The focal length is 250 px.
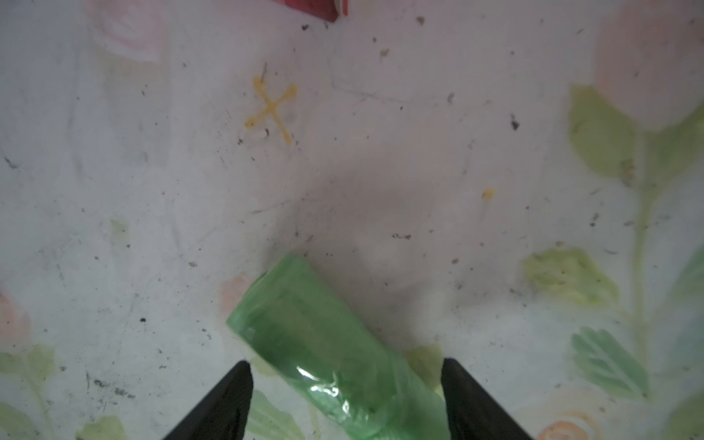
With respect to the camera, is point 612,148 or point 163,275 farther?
point 163,275

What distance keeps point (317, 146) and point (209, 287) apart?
0.08 metres

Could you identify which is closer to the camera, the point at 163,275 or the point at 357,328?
the point at 357,328

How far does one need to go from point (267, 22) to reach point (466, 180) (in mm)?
97

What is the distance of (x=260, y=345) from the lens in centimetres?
8.8

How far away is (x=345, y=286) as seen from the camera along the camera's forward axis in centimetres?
11.7

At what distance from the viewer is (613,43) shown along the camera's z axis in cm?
8.7

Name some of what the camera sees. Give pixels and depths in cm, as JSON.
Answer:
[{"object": "green roll", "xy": [327, 350], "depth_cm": 8.9}]

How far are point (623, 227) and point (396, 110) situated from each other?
102mm

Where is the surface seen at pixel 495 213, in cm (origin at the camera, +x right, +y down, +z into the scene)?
(6.3, -0.6, 10.3)

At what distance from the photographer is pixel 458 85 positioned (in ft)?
0.31

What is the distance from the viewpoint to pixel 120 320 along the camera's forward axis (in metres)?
0.13

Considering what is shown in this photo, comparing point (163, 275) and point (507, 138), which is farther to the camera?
point (163, 275)

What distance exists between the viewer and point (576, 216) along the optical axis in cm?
10.0

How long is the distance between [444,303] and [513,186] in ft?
0.18

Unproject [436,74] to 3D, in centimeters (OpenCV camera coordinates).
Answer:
(3.4, -5.5, 9.4)

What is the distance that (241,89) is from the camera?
101 millimetres

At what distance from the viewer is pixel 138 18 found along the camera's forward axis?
0.10 m
